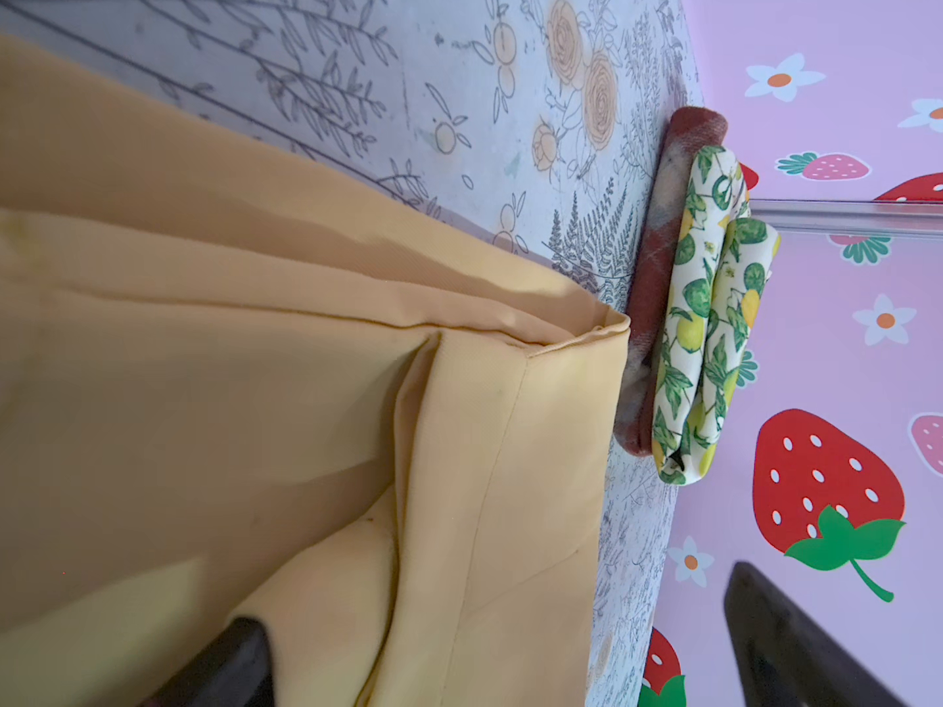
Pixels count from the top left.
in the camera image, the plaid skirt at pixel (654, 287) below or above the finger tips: above
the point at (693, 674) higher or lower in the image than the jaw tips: lower
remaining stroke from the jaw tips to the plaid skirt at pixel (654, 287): 0.199 m
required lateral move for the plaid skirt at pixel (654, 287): right
